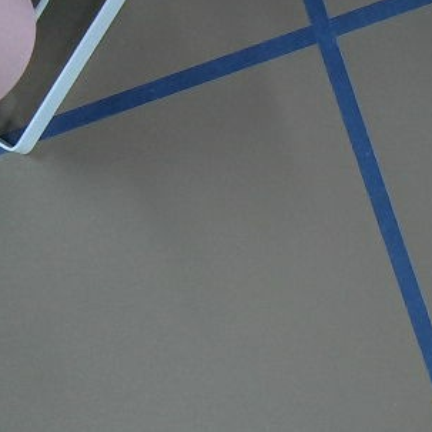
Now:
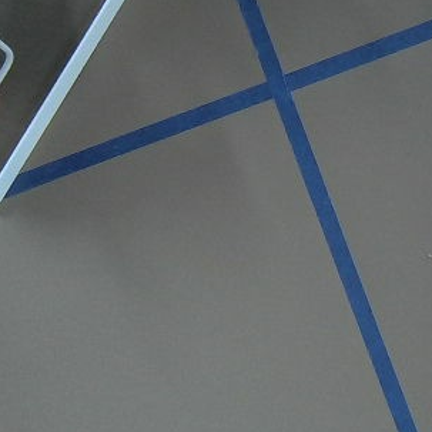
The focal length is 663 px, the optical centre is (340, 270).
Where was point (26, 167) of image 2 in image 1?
[62, 108]
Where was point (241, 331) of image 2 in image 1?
[278, 284]
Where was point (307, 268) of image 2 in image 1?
[347, 222]
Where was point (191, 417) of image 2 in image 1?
[225, 370]
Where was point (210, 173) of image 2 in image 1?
[250, 120]
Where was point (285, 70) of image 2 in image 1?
[331, 14]
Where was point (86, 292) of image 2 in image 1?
[120, 240]
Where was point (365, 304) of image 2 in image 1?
[406, 261]
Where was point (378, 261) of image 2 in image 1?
[421, 217]
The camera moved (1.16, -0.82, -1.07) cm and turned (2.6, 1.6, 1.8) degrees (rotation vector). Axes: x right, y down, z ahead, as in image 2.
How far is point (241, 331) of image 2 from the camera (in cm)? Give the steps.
In image 1: (278, 284)
Lens distortion: small
With the camera's turn undone = (278, 284) rotated by (-2.6, -1.6, -1.8) degrees = (260, 316)
Parallax in x = 260 − 241 = 19 px
Pixels from centre = 260 − 340 = -80 px
Depth = (focal length × move right − pixels from centre × move ahead) / parallax = (663 × 1.16 − (-80) × (-1.07)) / 19 = (769.08 − 85.6) / 19 = 683.48 / 19 = 36.0 cm
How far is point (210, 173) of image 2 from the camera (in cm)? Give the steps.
In image 1: (250, 120)
Lens distortion: small
With the camera's turn undone = (250, 120) rotated by (-2.6, -1.6, -1.8) degrees = (228, 154)
Parallax in y = 154 − 173 = -19 px
Pixels from centre = 154 − 270 = -116 px
Depth = (focal length × move down − pixels from centre × move ahead) / parallax = (663 × (-0.82) − (-116) × (-1.07)) / (-19) = (-543.66 − 124.12) / (-19) = -667.78 / (-19) = 35.1 cm
